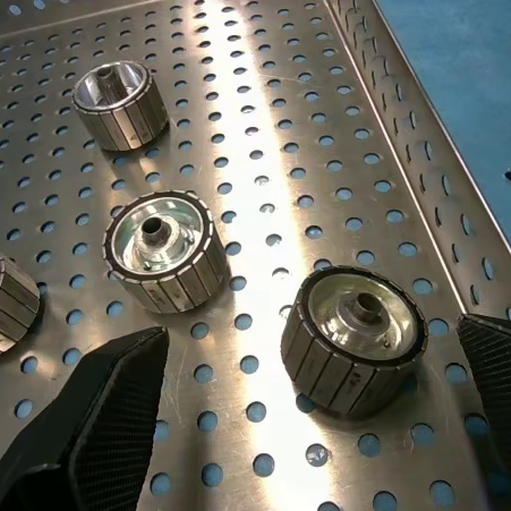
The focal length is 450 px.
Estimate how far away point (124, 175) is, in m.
0.18
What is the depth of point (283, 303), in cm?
14.6
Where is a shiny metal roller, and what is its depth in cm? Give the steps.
Position in the image: (117, 99)
Endpoints: (83, 124), (156, 87)
Span in the image = √((156 − 83)² + (124 − 87)²) = 82 px
True span ≈ 3.3 cm
Distance from the camera = focal length × true span ÷ span in the image = 450 × 3.3 ÷ 82 = 18.1 cm
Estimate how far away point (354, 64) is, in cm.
20.4
